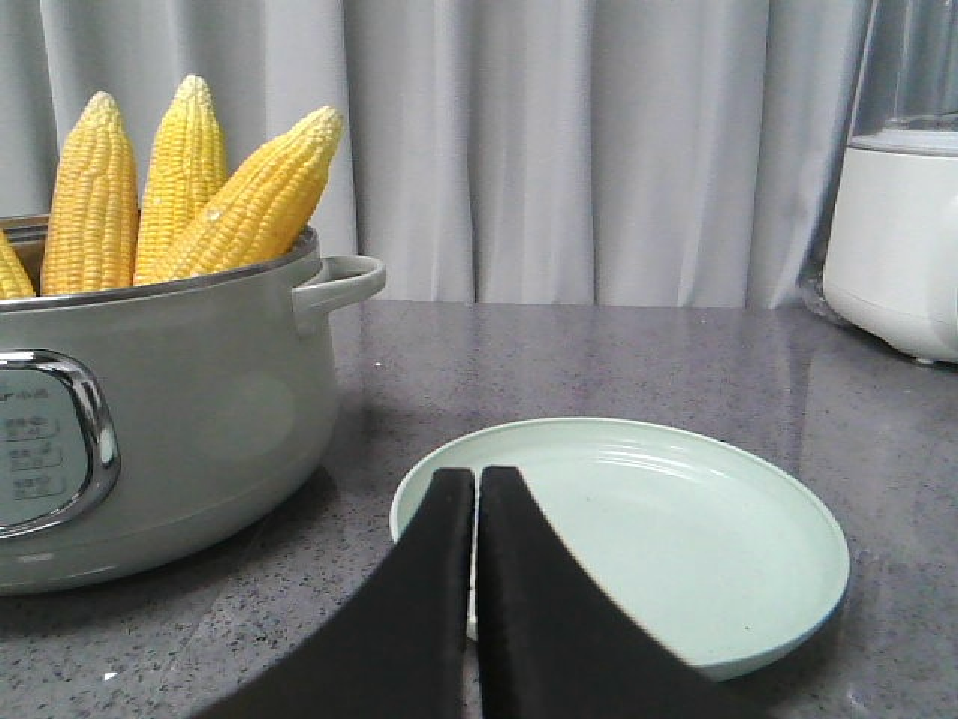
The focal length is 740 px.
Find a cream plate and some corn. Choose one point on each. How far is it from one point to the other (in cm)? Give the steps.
Cream plate: at (716, 550), depth ≈ 34.1 cm
Corn: at (92, 232), depth ≈ 42.0 cm
Difference across the image ≈ 36.1 cm
Depth difference = 42.0 - 34.1 = 7.9 cm
Straight-line distance = √(difference across the image² + depth difference²) = √(36.1² + 7.9²) = 37.0 cm
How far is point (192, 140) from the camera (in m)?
0.44
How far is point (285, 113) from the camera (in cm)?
75.0
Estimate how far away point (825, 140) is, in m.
0.71
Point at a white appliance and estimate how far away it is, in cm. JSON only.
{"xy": [892, 243], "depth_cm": 59.3}
